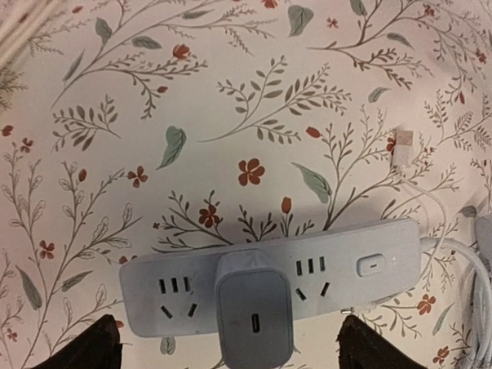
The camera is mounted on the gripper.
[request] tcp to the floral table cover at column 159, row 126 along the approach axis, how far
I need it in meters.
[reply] Counting only the direction the gripper points, the floral table cover at column 159, row 126 is ahead of the jaw tips by 0.105 meters.
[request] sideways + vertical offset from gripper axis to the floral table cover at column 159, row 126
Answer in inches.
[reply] The in-plane displacement from the gripper axis to the floral table cover at column 159, row 126 amounts to 1.7 inches to the left and 2.1 inches up.
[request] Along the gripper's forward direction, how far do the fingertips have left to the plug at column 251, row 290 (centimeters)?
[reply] In the gripper's forward direction, the gap from the tips to the plug at column 251, row 290 measures 0.8 centimeters.
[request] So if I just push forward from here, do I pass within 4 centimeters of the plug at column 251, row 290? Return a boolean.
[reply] true
